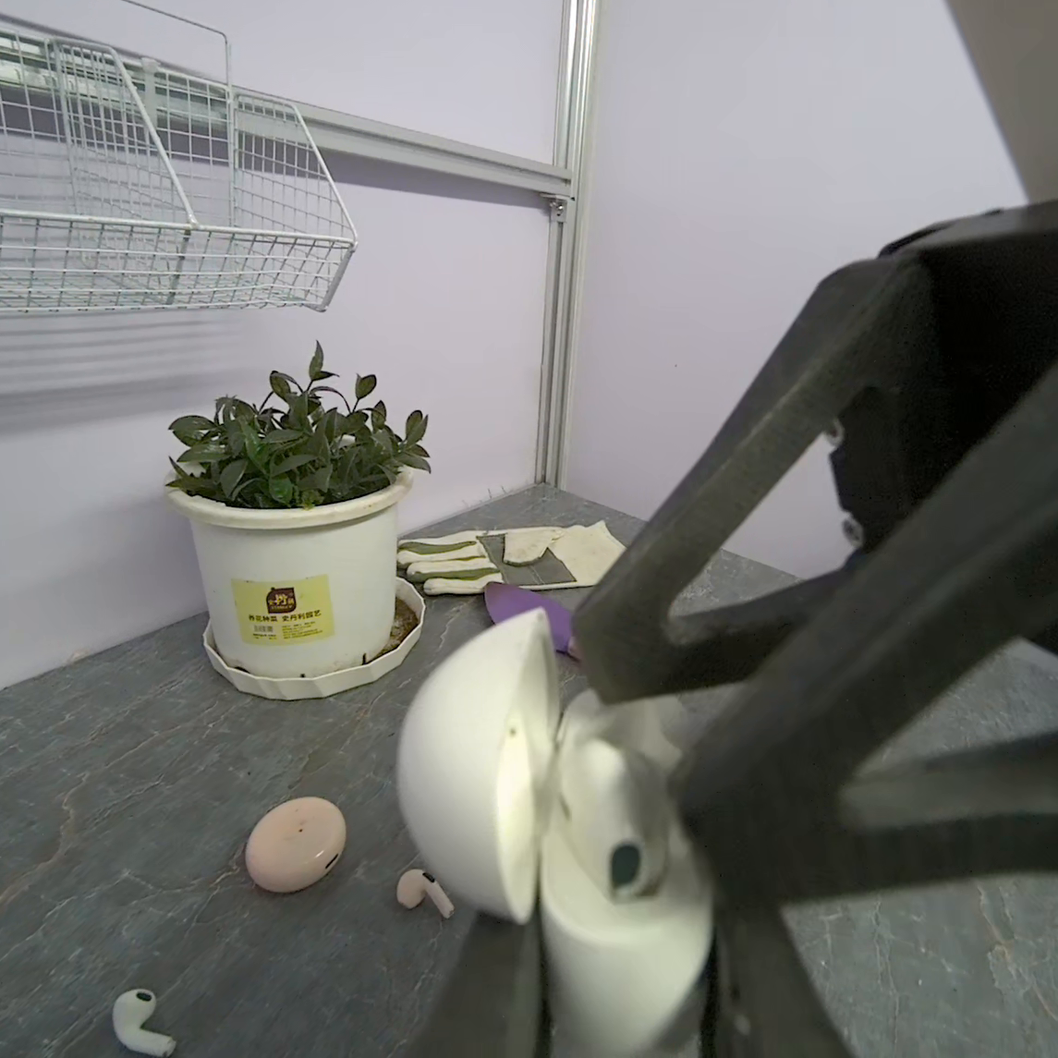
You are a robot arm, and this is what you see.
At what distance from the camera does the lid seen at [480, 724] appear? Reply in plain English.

Maybe 7.4 cm.

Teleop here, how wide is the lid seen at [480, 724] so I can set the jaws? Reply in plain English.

roughly 1.8 cm

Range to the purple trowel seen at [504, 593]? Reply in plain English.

Roughly 60.0 cm from the viewpoint.

